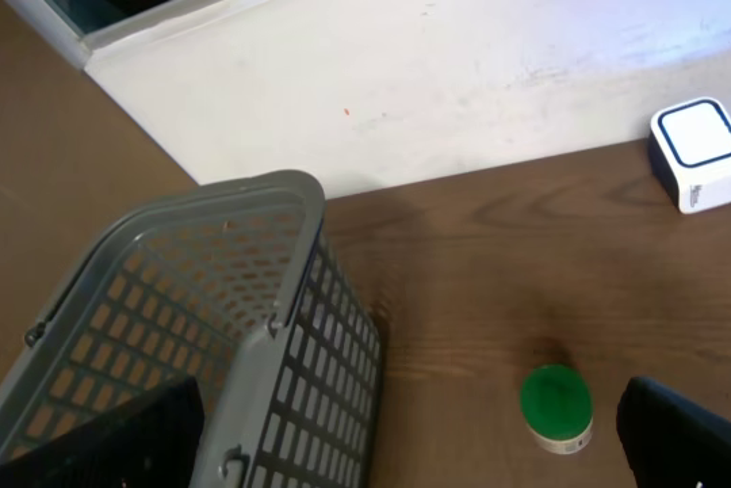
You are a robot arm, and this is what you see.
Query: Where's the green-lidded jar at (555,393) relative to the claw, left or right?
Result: Right.
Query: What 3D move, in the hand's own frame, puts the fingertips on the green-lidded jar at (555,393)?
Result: Right by 0.141 m, down by 0.237 m, forward by 0.240 m.
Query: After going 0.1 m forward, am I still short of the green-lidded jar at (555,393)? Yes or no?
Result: Yes.
